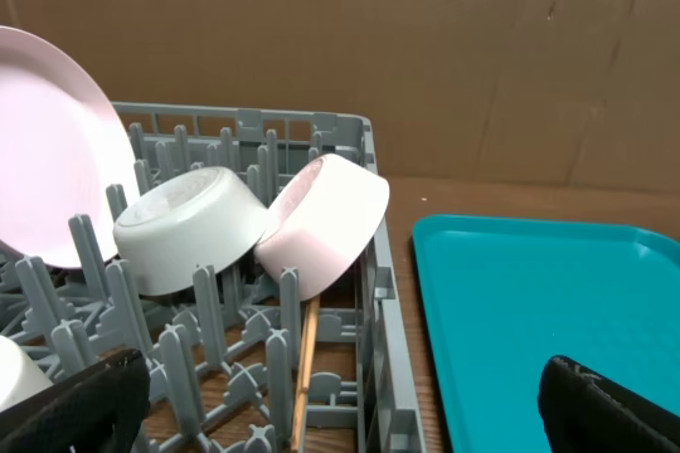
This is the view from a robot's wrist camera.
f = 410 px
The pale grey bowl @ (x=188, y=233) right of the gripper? no
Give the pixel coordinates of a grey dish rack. (x=375, y=296)
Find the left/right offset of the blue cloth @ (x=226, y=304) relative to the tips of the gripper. blue cloth not visible
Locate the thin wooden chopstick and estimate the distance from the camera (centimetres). (x=304, y=365), 26 cm
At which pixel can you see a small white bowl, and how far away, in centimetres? (x=325, y=220), 26 cm
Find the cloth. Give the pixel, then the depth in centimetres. not in view
